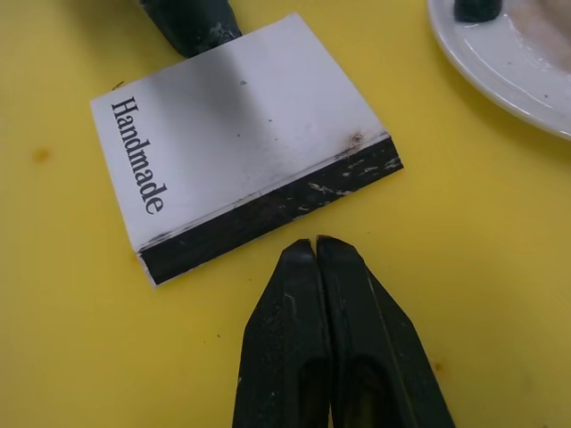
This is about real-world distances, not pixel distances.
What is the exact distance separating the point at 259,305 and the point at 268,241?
1.27 inches

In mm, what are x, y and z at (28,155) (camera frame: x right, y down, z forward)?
(-94, -20, 126)

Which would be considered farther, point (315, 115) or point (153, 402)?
point (315, 115)

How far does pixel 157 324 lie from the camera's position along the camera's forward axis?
0.321 ft

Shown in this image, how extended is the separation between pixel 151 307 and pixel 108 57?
0.10 m

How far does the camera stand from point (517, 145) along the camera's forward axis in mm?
107

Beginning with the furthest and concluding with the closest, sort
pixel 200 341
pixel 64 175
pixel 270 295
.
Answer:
pixel 64 175 → pixel 200 341 → pixel 270 295

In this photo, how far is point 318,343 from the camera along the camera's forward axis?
2.41 inches

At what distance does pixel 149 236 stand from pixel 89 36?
0.343 ft

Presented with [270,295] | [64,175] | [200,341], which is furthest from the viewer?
[64,175]

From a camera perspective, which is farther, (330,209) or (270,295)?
(330,209)

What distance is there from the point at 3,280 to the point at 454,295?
13.6cm

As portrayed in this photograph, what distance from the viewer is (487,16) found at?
109mm

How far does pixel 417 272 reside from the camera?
0.10 metres

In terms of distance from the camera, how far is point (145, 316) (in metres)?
0.10

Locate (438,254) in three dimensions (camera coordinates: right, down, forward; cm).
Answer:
(4.3, 1.2, 9.7)

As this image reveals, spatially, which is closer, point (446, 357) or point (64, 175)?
point (446, 357)

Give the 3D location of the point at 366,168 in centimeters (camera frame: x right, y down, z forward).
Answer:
(2.5, -1.3, 10.7)

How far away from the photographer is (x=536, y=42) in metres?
0.10

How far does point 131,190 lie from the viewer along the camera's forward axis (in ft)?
0.35

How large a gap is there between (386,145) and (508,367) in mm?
68

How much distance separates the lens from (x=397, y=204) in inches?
4.09

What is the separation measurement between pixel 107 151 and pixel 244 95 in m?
0.05
